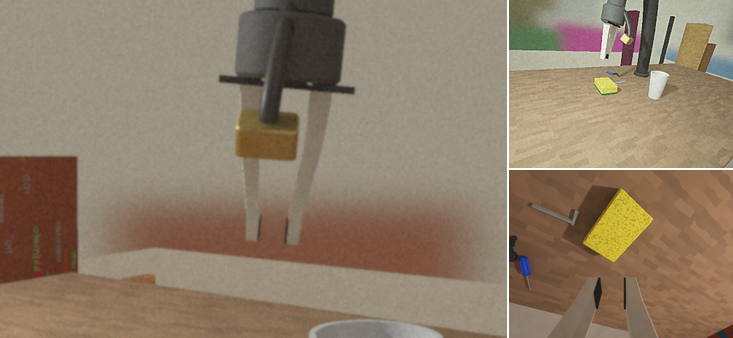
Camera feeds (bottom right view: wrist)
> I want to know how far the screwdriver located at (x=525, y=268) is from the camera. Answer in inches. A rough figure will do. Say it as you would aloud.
eight inches
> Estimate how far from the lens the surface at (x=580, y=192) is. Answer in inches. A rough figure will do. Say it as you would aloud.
six inches
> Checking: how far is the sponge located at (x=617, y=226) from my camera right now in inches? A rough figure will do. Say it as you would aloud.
six inches
